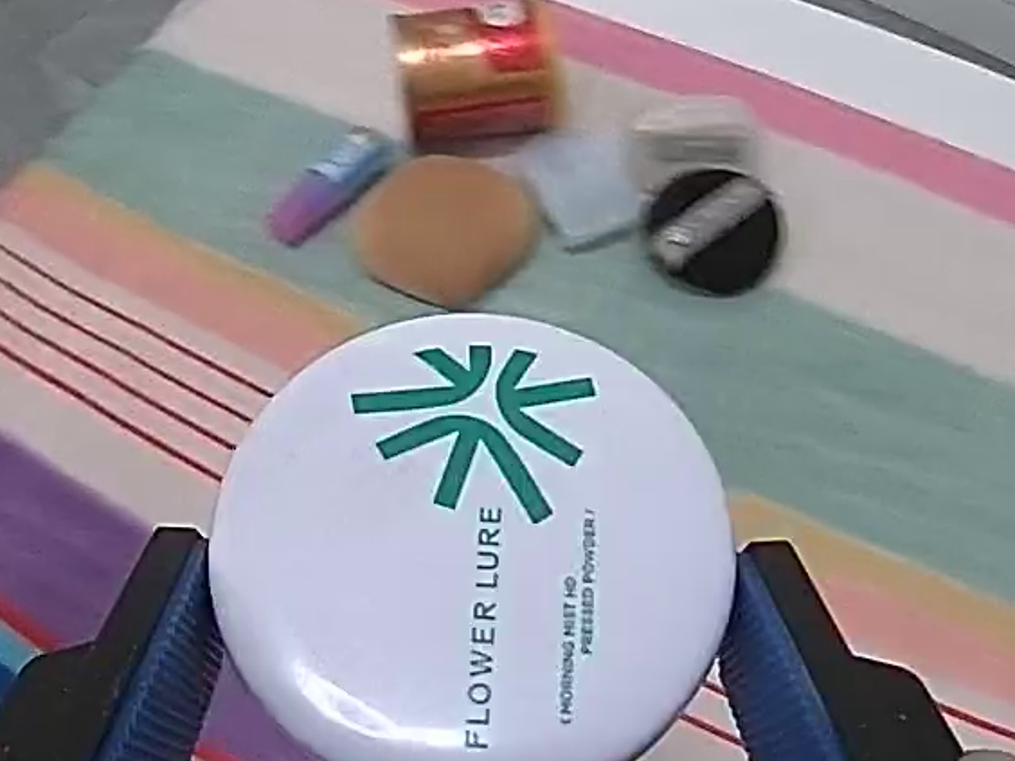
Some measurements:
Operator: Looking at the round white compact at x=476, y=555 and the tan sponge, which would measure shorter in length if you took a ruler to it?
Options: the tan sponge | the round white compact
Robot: the round white compact
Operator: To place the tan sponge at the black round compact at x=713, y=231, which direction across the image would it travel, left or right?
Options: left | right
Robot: right
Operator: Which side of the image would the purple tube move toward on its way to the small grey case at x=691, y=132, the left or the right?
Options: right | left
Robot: right
